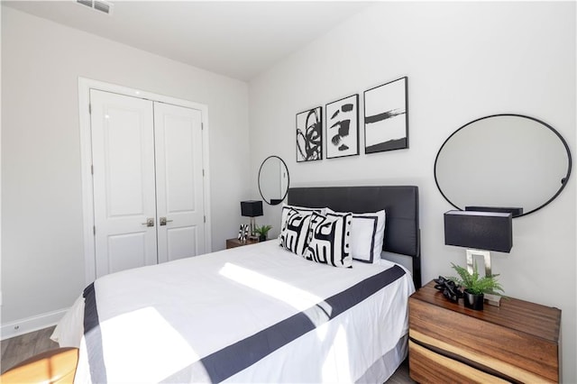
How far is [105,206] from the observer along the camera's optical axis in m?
2.80

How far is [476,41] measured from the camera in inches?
68.9

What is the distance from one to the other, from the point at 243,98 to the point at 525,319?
3.86 meters

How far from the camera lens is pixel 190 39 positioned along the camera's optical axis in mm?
2789

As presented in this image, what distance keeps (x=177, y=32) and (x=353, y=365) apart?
3.28 metres

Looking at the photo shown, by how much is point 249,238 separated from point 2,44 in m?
3.02

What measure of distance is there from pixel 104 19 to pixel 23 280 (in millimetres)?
2599

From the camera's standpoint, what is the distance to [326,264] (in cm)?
195

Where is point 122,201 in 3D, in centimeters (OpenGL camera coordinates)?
(-190, -11, -290)

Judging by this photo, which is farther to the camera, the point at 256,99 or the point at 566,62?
the point at 256,99

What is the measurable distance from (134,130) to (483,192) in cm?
346

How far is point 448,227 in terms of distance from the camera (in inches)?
60.3

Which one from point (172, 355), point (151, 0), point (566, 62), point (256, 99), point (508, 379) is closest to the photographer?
point (172, 355)

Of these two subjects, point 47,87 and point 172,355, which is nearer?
point 172,355

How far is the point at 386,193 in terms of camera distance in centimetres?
212

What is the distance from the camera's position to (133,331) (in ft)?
3.45

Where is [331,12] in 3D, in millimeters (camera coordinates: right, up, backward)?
(407, 1708, -2408)

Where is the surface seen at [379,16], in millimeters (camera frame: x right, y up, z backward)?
(818, 1583, -2289)

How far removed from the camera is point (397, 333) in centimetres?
162

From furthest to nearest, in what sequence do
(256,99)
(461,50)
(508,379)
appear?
(256,99)
(461,50)
(508,379)

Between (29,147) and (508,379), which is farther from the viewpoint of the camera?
(29,147)

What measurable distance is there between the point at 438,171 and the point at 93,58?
356 cm

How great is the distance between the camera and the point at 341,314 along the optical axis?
1.31 metres
